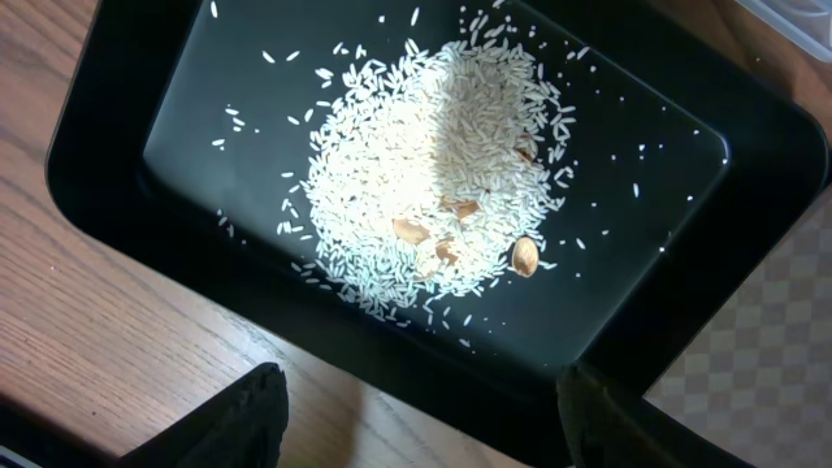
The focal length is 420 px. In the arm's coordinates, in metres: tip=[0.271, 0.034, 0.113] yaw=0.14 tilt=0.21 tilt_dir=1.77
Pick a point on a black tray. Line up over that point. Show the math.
Black tray: at (143, 181)
Where the gripper would land: (420, 245)
Offset right in the image ≈ -0.139 m
Offset up in the image ≈ 0.030 m
Image right, in the arm's axes = (cos(yaw), sin(yaw)) = (cos(0.14), sin(0.14)) = (0.990, 0.140)
Image up, in the arm's axes = (-sin(yaw), cos(yaw)) = (-0.140, 0.990)
Move = offset right × image right + offset up × image up = -0.139 × (0.990, 0.140) + 0.030 × (-0.140, 0.990) = (-0.142, 0.010) m
Target = tip + move = (0.271, 0.034) + (-0.142, 0.010) = (0.129, 0.044) m
Length of the move = √((-0.142)² + 0.010²) = 0.142 m
Lined up before moving (within 0.02 m)? 0.142 ≥ 0.02, so no
